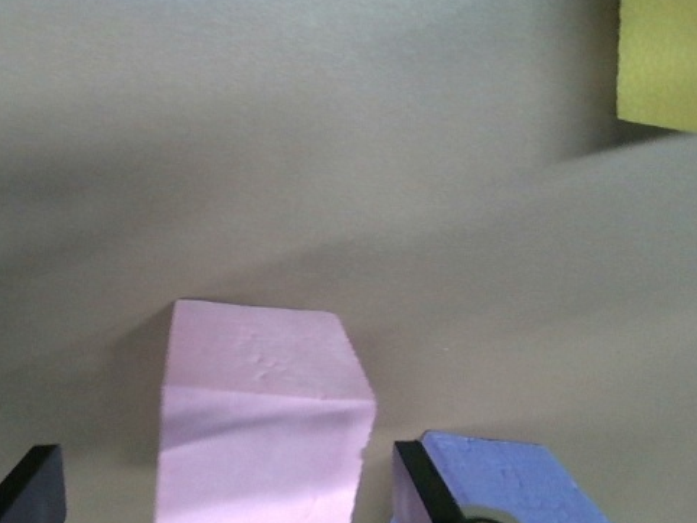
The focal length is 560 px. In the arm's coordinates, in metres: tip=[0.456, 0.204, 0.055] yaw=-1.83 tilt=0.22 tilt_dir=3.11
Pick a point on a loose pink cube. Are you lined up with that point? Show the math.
Loose pink cube: at (259, 447)
Where the gripper would land: (229, 447)
Offset right in the picture ≈ 0.009 m
Offset up in the picture ≈ 0.000 m
Picture right, in the arm's axes = (cos(yaw), sin(yaw)) = (cos(-1.83), sin(-1.83)) = (-0.256, -0.967)
Picture up, in the arm's axes = (-sin(yaw), cos(yaw)) = (0.967, -0.256)
Move = offset right * picture right + offset up * picture up = 0.009 * (-0.256, -0.967) + 0.000 * (0.967, -0.256) = (-0.002, -0.009) m
Target = tip + move = (0.456, 0.204) + (-0.002, -0.009) = (0.454, 0.195) m
Distance to move = sqrt((-0.002)^2 + (-0.009)^2) = 0.009 m
Lined up (within 0.02 m)? 0.009 < 0.02, so yes
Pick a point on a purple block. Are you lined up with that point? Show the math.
Purple block: at (511, 474)
Where the gripper would land: (229, 447)
Offset right in the picture ≈ 0.113 m
Offset up in the picture ≈ -0.053 m
Picture right, in the arm's axes = (cos(yaw), sin(yaw)) = (cos(-1.83), sin(-1.83)) = (-0.256, -0.967)
Picture up, in the arm's axes = (-sin(yaw), cos(yaw)) = (0.967, -0.256)
Move = offset right * picture right + offset up * picture up = 0.113 * (-0.256, -0.967) + (-0.053) * (0.967, -0.256) = (-0.080, -0.096) m
Target = tip + move = (0.456, 0.204) + (-0.080, -0.096) = (0.376, 0.108) m
Distance to move = sqrt((-0.080)^2 + (-0.096)^2) = 0.125 m
Lined up (within 0.02 m)? 0.125 >= 0.02, so no
